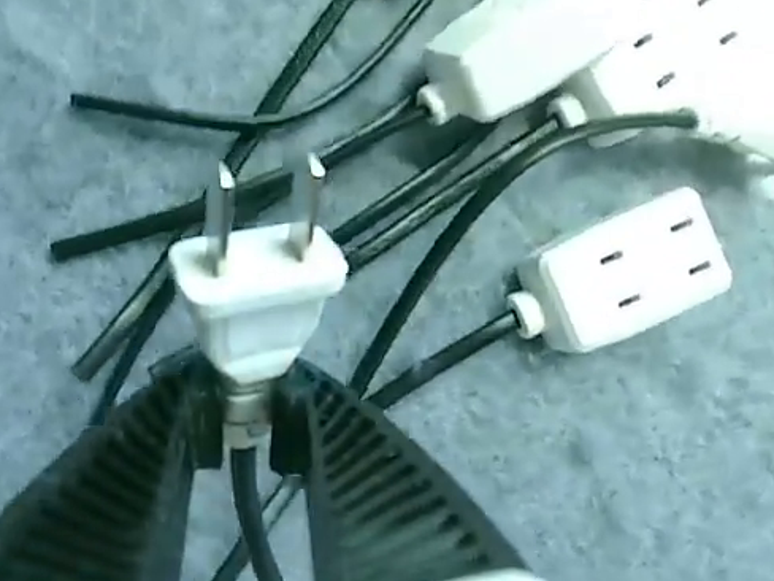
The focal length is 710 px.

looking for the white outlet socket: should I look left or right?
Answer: Right.
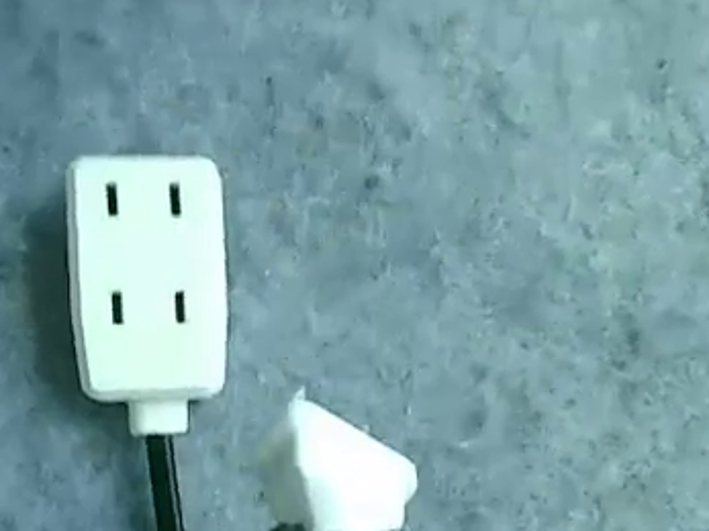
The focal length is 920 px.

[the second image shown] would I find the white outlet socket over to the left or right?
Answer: Left.
